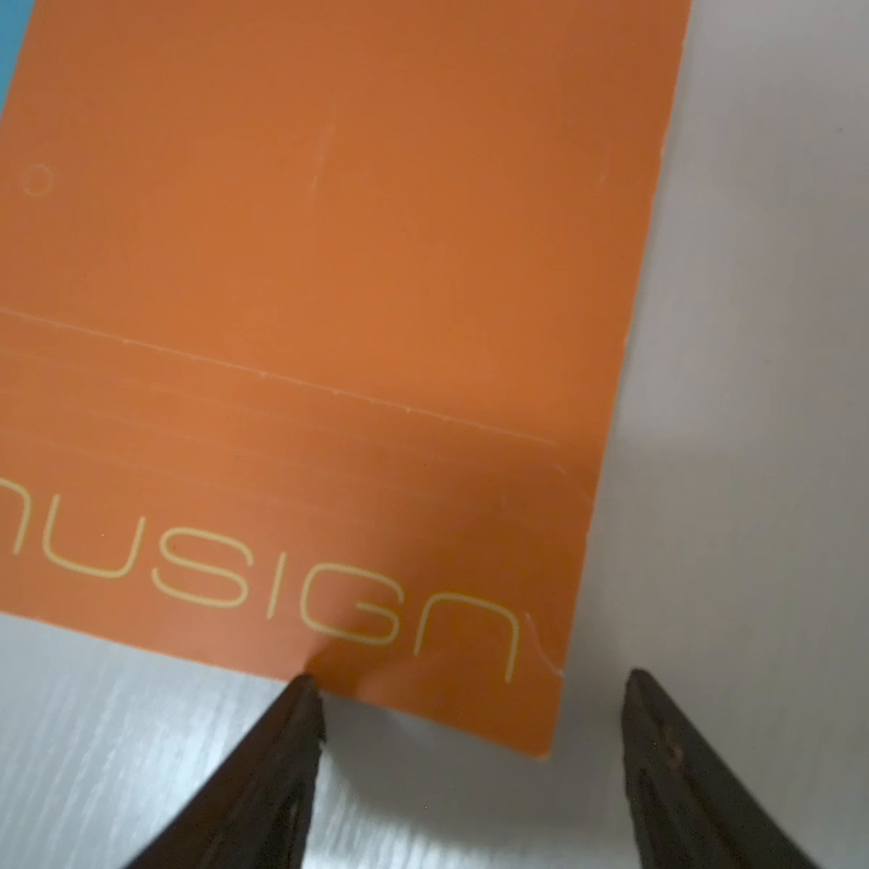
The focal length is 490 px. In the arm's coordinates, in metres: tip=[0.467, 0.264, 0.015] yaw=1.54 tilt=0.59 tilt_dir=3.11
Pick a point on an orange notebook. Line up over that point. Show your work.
Orange notebook: pixel (237, 423)
Where the gripper would land: (457, 695)
Offset right in the picture: about -0.046 m
Offset up in the picture: about 0.052 m
Picture right, in the arm's axes = (cos(yaw), sin(yaw)) = (cos(1.54), sin(1.54)) = (0.031, 1.000)
Picture up, in the arm's axes = (-sin(yaw), cos(yaw)) = (-1.000, 0.031)
Move = offset right * picture right + offset up * picture up = -0.046 * (0.031, 1.000) + 0.052 * (-1.000, 0.031) = (-0.053, -0.044) m
Target = tip + move = (0.467, 0.264) + (-0.053, -0.044) = (0.414, 0.220) m
Distance to move = sqrt((-0.053)^2 + (-0.044)^2) = 0.069 m
Lined up to begin with (within 0.02 m)? 0.069 >= 0.02, so no
